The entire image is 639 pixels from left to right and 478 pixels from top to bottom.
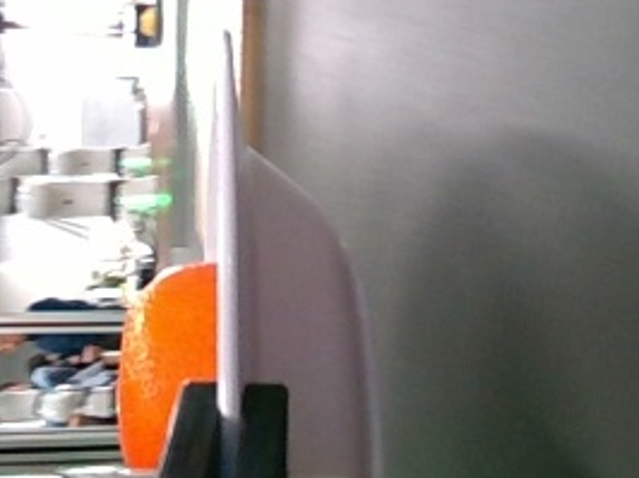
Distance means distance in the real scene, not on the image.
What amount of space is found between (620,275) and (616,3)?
0.053m

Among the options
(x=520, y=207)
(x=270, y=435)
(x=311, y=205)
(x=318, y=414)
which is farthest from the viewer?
(x=520, y=207)

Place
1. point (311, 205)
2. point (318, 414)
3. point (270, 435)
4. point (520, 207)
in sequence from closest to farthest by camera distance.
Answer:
point (270, 435) → point (318, 414) → point (311, 205) → point (520, 207)

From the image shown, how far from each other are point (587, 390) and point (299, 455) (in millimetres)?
66

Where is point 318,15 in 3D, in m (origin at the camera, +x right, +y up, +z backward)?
(-0.001, 0.112, -0.458)

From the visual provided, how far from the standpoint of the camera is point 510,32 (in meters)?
0.233

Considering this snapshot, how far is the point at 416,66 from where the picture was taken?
306mm

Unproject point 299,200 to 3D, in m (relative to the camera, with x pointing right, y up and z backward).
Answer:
(-0.005, 0.009, -0.202)

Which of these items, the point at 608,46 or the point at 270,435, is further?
the point at 608,46

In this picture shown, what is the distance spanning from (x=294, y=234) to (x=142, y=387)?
0.212ft

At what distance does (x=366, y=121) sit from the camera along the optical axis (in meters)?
0.371

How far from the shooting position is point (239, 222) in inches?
7.14

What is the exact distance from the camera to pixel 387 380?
34.1 centimetres

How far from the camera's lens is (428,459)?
0.300m

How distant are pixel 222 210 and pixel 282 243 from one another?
0.055ft

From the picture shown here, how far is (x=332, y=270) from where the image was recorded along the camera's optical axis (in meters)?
0.195

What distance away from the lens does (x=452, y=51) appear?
0.895 feet

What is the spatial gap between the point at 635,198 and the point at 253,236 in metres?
0.074

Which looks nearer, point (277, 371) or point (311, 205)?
point (277, 371)

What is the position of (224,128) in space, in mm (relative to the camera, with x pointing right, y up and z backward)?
(-21, 24, -201)

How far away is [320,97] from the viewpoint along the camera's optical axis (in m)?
0.459

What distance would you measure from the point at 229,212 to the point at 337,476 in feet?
0.171
